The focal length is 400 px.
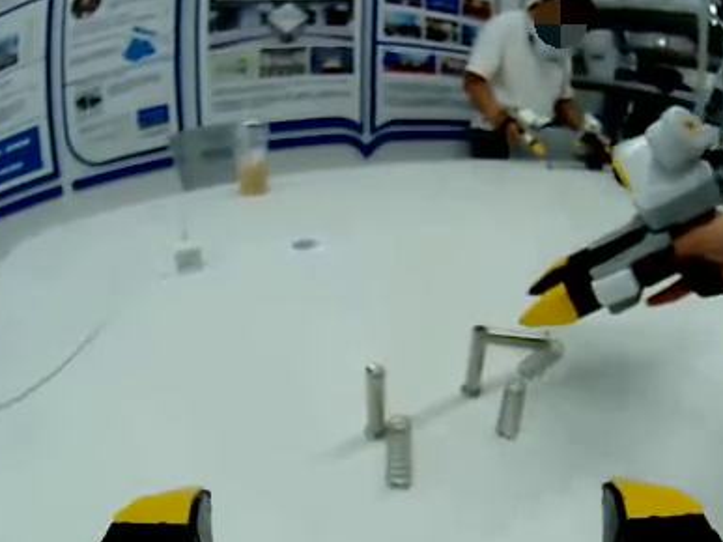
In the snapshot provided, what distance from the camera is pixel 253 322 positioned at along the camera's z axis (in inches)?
15.48

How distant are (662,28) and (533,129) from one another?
1.75m

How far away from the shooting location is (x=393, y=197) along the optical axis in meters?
0.84

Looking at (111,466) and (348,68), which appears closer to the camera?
(111,466)

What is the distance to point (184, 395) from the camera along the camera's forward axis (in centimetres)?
29.3

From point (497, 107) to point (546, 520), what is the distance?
1.49 m

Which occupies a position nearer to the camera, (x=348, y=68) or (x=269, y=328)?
(x=269, y=328)

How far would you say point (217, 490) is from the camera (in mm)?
211

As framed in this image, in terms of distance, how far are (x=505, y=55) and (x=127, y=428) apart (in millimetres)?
1663

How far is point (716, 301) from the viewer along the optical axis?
394 millimetres

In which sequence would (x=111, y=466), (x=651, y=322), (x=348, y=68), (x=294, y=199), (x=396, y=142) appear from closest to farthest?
(x=111, y=466)
(x=651, y=322)
(x=294, y=199)
(x=348, y=68)
(x=396, y=142)

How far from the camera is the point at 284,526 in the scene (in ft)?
0.62

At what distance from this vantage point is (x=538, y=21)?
4.087ft

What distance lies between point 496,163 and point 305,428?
1270 millimetres

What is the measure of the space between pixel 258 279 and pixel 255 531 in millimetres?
336

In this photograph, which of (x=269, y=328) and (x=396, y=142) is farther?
(x=396, y=142)

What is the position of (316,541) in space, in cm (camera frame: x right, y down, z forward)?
(-2.8, 14.7, 18.0)

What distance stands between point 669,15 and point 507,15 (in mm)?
1330

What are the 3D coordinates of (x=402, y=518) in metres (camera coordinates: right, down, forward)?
(0.021, 0.140, 0.193)

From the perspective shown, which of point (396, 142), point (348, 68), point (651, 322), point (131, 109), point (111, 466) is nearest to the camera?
point (111, 466)

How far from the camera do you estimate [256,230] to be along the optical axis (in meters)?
0.66

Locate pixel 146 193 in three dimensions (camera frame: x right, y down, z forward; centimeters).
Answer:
(-121.3, -45.3, 196.9)

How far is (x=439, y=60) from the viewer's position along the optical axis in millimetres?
2309
